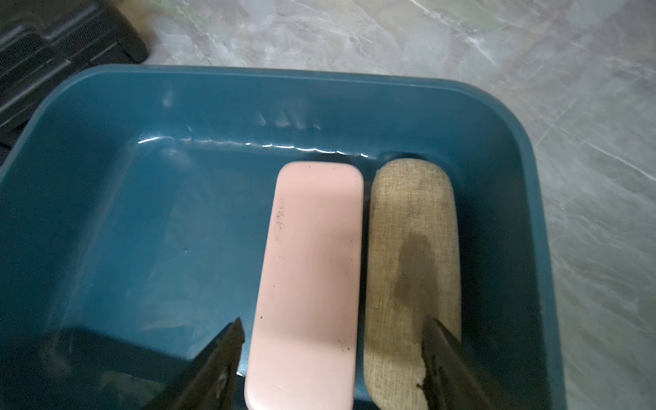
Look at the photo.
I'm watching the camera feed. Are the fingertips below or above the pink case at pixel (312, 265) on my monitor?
Below
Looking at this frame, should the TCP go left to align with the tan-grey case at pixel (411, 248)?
No
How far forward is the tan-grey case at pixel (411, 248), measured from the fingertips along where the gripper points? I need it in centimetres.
About 6 centimetres
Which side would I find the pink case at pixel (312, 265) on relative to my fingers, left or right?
Left
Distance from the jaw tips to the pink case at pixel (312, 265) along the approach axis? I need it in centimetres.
About 6 centimetres
